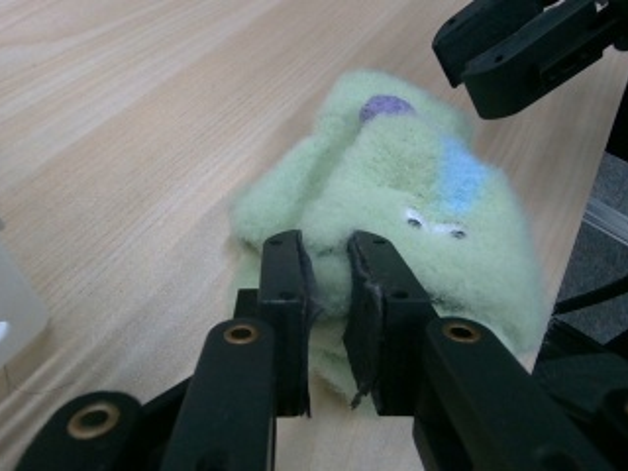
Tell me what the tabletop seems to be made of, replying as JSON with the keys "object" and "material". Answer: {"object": "tabletop", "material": "wood or wood laminate"}
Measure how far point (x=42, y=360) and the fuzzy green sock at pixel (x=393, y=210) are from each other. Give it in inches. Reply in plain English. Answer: Straight-line distance, point (x=42, y=360) to the fuzzy green sock at pixel (x=393, y=210): 4.4 inches.
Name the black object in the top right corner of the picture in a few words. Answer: Part of another robot gripper
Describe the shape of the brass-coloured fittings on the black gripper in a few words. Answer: Round, ring-shaped
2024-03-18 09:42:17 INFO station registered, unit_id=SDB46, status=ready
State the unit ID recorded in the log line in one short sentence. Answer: The unit ID is SDB46.
